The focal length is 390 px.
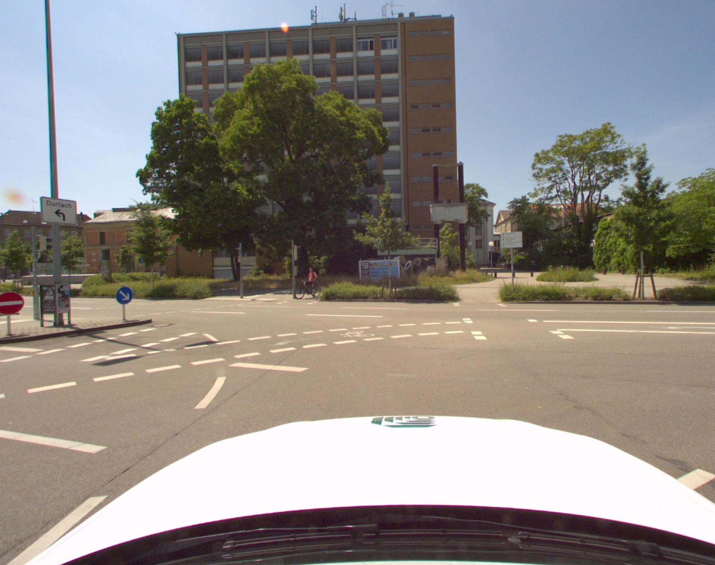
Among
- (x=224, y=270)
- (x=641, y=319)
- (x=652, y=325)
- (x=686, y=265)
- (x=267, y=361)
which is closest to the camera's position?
(x=267, y=361)

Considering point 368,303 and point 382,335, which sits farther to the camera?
point 368,303

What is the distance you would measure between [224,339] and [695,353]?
9.85 meters

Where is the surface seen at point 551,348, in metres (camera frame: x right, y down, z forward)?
(3.77, 1.27, 7.24)

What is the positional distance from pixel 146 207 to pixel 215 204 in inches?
182

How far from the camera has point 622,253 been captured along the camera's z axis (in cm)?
3330

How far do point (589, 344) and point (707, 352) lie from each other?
191 cm

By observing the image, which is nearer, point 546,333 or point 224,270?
point 546,333

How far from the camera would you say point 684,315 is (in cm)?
1166

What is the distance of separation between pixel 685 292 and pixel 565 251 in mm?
32911

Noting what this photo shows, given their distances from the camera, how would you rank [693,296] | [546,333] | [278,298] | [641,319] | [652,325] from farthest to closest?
1. [278,298]
2. [693,296]
3. [641,319]
4. [652,325]
5. [546,333]

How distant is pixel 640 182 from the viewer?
52.6ft

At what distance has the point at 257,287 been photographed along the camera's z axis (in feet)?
109

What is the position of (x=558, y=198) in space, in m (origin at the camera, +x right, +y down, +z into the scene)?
(25.88, -10.66, 47.28)

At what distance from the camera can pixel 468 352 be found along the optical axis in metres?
7.13

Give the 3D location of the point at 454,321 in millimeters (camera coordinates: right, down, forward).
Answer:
(3017, 1193, 11797)

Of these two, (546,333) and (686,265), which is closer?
(546,333)

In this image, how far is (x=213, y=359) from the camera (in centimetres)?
759

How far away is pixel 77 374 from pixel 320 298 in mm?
16130

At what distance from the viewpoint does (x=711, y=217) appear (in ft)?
65.5

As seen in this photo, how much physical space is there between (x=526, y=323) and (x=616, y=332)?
2.53 m

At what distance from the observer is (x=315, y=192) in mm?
35922

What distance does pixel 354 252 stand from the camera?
134ft
